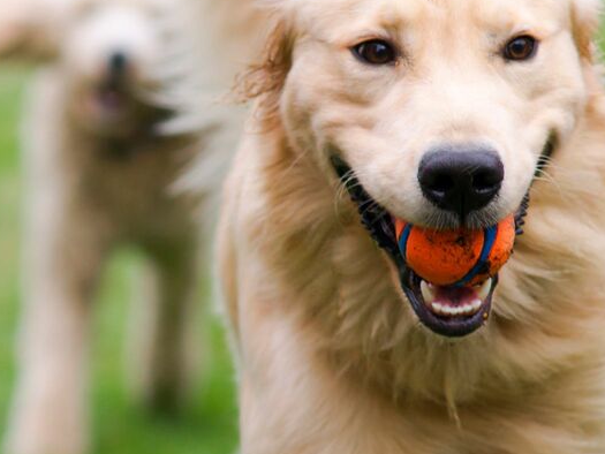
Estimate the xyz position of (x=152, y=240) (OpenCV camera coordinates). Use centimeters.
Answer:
(-56, 5, 728)

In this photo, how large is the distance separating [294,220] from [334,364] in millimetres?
282

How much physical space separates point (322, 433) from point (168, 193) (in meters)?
3.01

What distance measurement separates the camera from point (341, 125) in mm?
3478

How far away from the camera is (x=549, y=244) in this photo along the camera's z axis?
3.62 m

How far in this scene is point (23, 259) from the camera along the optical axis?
851cm

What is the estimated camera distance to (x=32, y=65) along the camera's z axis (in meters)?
7.46

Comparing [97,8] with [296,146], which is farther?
[97,8]

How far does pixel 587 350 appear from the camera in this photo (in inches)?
146

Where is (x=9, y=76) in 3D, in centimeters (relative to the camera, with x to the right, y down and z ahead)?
(-173, -89, 1152)

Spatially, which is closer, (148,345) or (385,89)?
(385,89)

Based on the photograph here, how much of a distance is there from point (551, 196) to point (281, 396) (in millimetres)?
630

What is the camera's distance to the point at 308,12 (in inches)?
142

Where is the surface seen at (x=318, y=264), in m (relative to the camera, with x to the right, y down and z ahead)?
(0.03, 0.07, 3.67)

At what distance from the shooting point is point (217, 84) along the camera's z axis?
492cm

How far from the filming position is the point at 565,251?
3638mm

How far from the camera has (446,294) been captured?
331cm

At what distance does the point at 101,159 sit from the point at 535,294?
3.78m

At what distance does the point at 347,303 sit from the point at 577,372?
47 centimetres

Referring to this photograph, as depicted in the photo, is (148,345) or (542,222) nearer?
(542,222)

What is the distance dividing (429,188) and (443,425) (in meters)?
0.65
